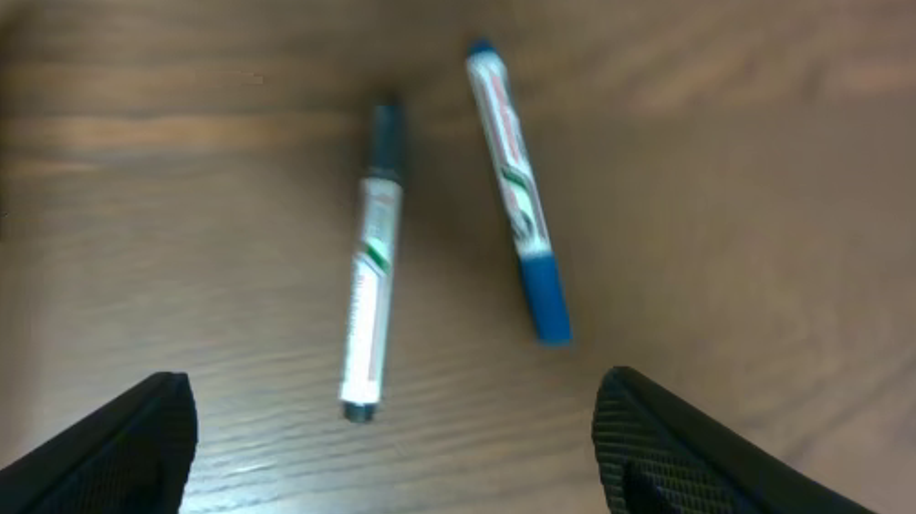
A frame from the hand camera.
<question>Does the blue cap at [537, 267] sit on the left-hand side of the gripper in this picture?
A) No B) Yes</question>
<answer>A</answer>
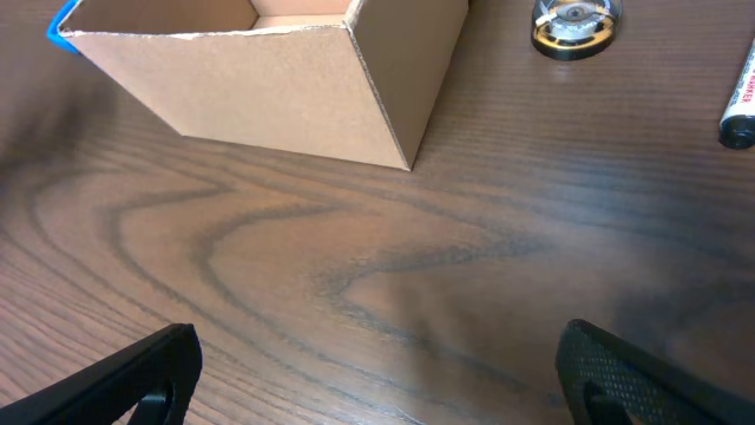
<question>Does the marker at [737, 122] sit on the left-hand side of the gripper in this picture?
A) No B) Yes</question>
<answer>A</answer>
